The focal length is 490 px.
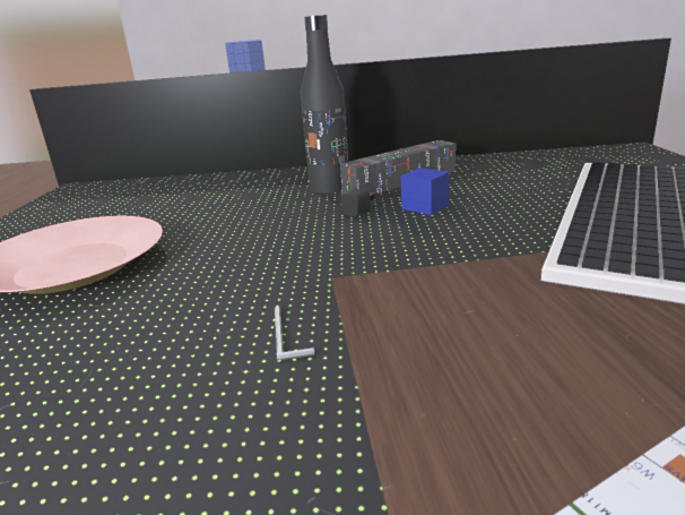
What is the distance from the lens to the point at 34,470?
270mm

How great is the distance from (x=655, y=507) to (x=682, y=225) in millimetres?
347

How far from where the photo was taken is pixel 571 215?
513 millimetres

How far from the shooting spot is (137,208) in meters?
0.693

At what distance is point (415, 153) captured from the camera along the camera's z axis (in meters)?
0.691

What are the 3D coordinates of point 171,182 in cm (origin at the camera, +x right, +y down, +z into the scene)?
(-28.7, -12.6, 81.2)

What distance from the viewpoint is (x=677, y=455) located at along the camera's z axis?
9.32 inches

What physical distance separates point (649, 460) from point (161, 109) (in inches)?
31.62

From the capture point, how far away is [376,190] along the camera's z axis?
2.204ft

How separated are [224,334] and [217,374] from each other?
4.9 cm

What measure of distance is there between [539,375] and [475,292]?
109 mm

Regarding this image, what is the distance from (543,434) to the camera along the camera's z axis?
269 mm

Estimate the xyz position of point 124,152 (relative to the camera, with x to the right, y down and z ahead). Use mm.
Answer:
(-378, -183, 838)

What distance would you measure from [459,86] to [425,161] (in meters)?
0.177

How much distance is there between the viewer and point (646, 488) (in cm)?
22.2

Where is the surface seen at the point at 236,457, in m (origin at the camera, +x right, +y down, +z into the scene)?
(-0.057, 0.108, 0.269)

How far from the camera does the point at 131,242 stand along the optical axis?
1.808 feet
